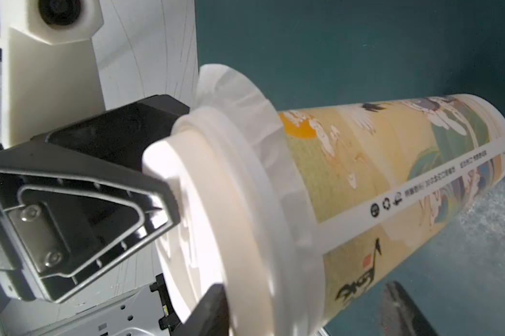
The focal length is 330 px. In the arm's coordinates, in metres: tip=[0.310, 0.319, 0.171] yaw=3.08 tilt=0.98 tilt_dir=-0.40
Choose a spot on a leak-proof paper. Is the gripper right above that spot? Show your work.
Leak-proof paper: pixel (268, 131)
Going straight down, the gripper lands at: (295, 307)
Gap right in the picture ≈ -0.016 m
Gap up in the picture ≈ 0.046 m
Picture right, in the arm's axes = (cos(yaw), sin(yaw)) = (cos(3.08), sin(3.08)) = (-0.998, 0.062)
Picture up, in the arm's axes = (-sin(yaw), cos(yaw)) = (-0.062, -0.998)
Move = gap right × picture right + gap up × picture up = -0.016 × (-0.998, 0.062) + 0.046 × (-0.062, -0.998) = (0.013, -0.047) m
Target = tip + move = (0.310, 0.319) + (0.013, -0.047) = (0.323, 0.272) m
Distance to move = √(0.013² + (-0.047)²) = 0.049 m
Lined up (within 0.02 m)? 0.049 ≥ 0.02, so no
